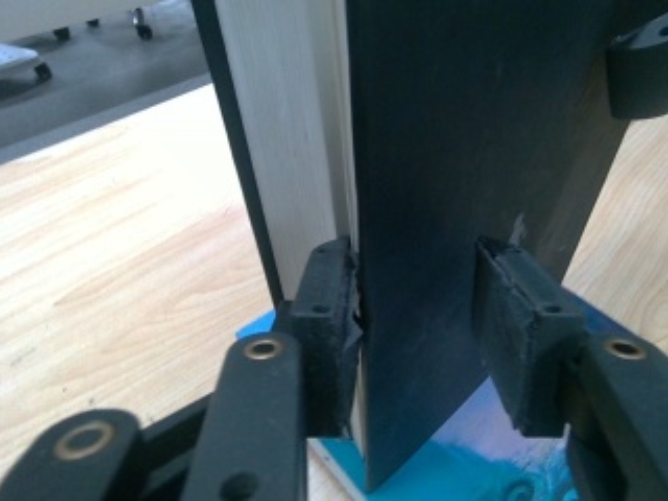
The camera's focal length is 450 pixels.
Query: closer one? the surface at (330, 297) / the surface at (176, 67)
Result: The surface at (330, 297).
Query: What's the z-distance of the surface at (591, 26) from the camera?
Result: Roughly 0.120 m.
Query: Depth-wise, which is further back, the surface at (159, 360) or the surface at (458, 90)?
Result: The surface at (159, 360).
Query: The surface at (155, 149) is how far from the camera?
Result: Roughly 0.424 m.
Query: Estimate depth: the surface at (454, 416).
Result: Roughly 0.220 m.
